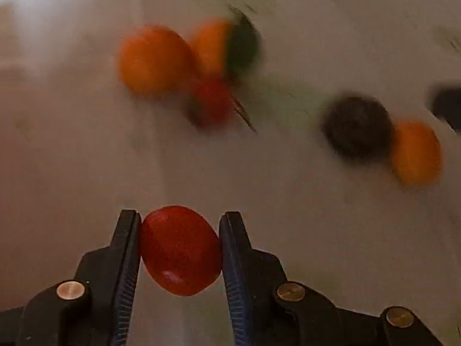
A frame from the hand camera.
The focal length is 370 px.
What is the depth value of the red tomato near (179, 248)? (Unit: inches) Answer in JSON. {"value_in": 3.9}
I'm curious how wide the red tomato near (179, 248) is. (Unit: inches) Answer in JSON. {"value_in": 0.9}
